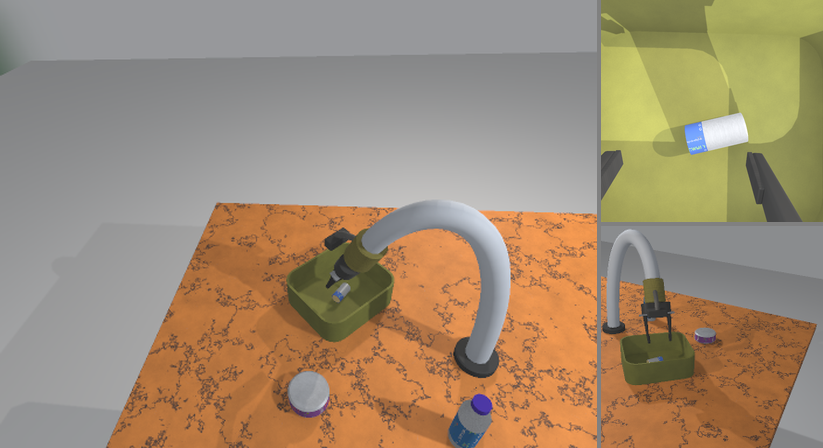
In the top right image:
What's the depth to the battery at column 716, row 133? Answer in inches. It's about 6.1 inches away.
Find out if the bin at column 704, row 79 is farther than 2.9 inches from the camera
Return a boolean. true
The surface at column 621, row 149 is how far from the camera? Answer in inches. Around 7.1 inches.
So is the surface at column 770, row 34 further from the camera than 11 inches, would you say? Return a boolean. false
